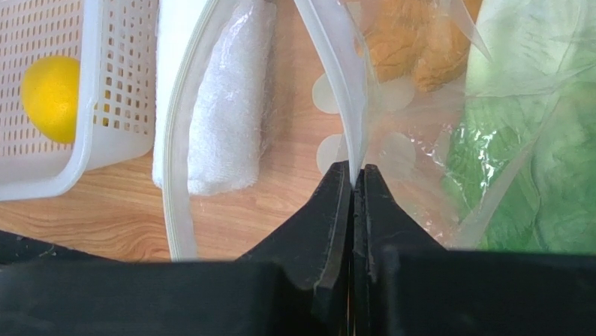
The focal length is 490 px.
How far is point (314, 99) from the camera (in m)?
0.378
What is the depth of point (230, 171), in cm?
34.1
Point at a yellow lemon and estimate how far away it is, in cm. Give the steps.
Location: (49, 81)
Edge pixels: (47, 137), (51, 56)
Span in pixels = √((51 - 47)² + (137 - 56)²) = 81 px
True span ≈ 6.9 cm
Distance from the camera = focal length · true span / span in pixels = 490 · 6.9 / 81 = 41.7 cm
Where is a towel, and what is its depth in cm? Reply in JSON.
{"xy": [229, 106], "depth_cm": 34.4}
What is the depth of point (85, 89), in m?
0.333
